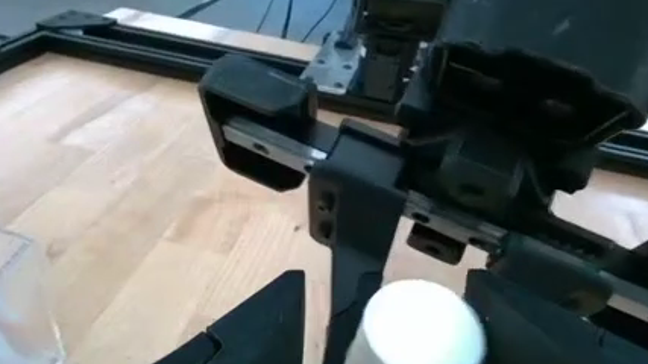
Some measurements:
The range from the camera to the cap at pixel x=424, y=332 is 8.1cm.
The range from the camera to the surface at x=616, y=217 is 40.7cm.
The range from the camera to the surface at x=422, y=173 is 14.9cm.
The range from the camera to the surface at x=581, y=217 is 40.1cm.
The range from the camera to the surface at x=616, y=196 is 43.5cm.
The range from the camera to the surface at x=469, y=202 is 14.0cm.
